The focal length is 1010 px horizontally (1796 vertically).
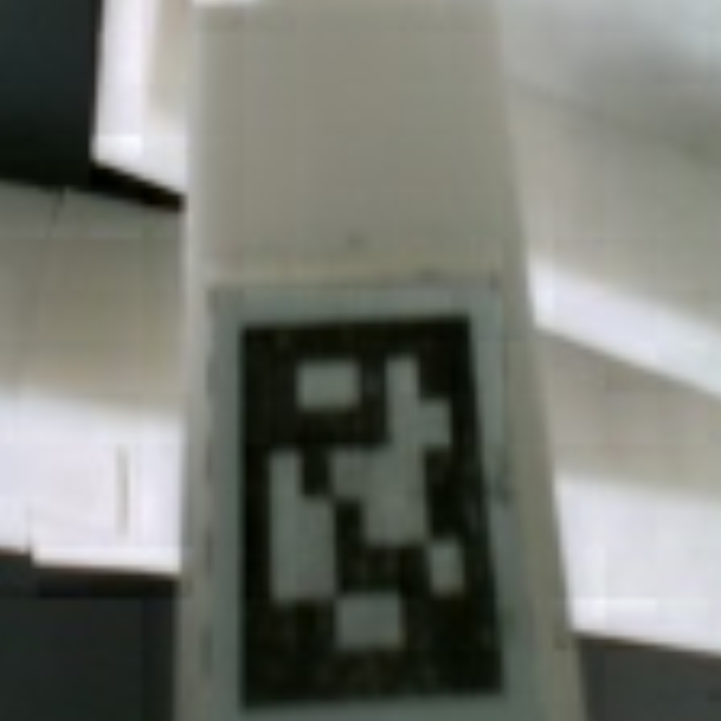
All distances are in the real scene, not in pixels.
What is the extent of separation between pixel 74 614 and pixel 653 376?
0.408 feet

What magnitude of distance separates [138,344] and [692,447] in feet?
0.293

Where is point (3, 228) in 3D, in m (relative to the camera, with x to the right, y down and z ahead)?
(-0.060, -0.012, 0.168)

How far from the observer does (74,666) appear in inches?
8.90

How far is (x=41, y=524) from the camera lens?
0.536 feet

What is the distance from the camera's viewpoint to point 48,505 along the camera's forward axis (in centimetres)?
16.2

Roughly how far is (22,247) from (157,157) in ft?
0.140

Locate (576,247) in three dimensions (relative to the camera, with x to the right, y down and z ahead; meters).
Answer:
(0.032, -0.009, 0.151)

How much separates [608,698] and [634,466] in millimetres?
75

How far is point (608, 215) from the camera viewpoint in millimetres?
157

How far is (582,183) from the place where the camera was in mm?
159

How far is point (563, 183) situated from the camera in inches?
6.19

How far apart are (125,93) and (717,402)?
100mm

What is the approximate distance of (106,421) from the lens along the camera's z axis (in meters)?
0.156

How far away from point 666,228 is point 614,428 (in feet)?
0.066

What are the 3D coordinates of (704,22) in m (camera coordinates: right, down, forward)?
(0.054, -0.030, 0.161)

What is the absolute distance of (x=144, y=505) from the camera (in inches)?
6.41

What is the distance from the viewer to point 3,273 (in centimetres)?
16.4
